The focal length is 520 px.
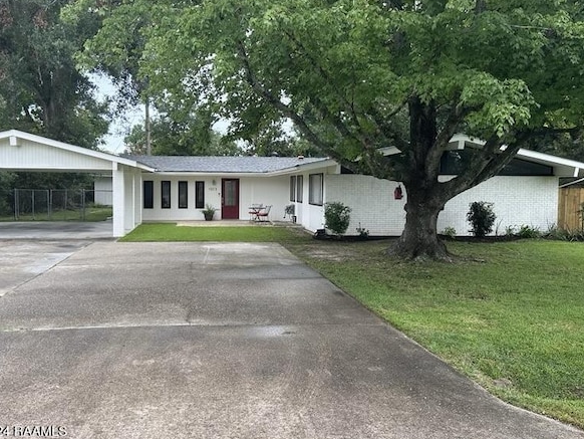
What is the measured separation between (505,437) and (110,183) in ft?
120

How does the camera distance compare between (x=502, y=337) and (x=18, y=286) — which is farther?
(x=18, y=286)

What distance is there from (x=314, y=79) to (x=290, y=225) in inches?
502

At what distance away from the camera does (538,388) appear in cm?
436

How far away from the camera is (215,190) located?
2466 cm

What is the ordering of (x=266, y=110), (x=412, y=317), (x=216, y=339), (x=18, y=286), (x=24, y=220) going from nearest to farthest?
(x=216, y=339), (x=412, y=317), (x=18, y=286), (x=266, y=110), (x=24, y=220)

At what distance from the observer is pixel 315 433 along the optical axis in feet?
11.3

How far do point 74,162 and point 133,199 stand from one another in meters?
4.14

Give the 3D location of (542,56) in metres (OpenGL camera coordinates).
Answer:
(3.87, 2.52, -8.03)

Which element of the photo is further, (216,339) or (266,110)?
(266,110)

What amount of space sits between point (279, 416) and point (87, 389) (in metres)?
1.61

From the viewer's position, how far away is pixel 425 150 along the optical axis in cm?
1228

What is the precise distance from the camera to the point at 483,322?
6.50 meters

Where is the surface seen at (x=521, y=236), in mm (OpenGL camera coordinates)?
(7779, -576, -17681)

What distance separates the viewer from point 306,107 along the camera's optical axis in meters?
13.3

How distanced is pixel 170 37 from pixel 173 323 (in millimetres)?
4866

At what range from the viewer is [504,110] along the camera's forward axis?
667 cm

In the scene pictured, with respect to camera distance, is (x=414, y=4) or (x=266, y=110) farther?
(x=266, y=110)

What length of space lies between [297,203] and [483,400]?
61.5 feet

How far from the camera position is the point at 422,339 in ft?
18.7

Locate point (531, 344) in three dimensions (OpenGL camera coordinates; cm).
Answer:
(256, -133, -559)

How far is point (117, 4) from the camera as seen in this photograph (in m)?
11.9

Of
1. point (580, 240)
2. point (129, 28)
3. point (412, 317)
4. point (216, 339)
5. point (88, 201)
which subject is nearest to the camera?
point (216, 339)
